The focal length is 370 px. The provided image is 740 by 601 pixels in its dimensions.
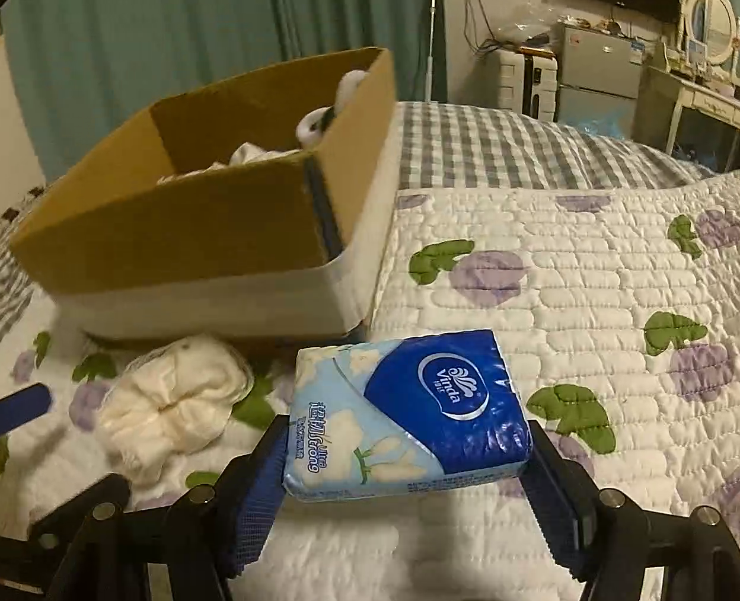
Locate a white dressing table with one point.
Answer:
(722, 101)

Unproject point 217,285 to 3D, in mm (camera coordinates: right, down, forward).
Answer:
(-62, -7, 141)

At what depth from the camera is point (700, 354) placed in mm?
143

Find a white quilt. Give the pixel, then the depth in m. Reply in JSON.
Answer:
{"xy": [615, 296], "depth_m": 0.183}

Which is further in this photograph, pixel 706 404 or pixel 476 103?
pixel 476 103

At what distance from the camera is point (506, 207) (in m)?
0.249

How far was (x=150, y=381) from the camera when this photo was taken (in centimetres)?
15.0

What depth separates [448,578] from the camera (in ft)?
0.357

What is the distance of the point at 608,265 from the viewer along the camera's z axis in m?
0.197

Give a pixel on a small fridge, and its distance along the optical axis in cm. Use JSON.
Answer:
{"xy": [597, 76], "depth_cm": 115.7}

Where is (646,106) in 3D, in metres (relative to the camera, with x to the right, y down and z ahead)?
(1.406, -1.070, 1.315)

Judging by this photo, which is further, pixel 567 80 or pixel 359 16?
pixel 359 16

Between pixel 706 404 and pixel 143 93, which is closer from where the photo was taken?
pixel 706 404

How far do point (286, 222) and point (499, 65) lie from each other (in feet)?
5.288

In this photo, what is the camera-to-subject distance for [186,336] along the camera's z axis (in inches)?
6.81

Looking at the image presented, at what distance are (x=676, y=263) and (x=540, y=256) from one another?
102mm

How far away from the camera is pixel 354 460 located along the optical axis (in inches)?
3.69

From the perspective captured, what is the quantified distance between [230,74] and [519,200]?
165.8 centimetres

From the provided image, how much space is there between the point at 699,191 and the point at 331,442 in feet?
1.090

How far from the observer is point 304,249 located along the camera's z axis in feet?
0.410
